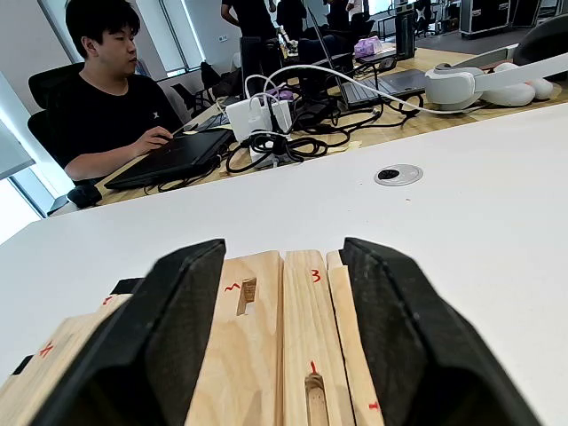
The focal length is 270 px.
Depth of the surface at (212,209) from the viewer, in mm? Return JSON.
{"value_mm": 413}
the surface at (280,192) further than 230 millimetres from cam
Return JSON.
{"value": true}
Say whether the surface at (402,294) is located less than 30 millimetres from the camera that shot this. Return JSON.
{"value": false}
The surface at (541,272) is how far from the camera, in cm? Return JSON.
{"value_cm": 18.6}
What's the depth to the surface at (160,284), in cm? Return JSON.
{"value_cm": 6.4}
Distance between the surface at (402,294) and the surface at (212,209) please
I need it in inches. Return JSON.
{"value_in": 15.0}
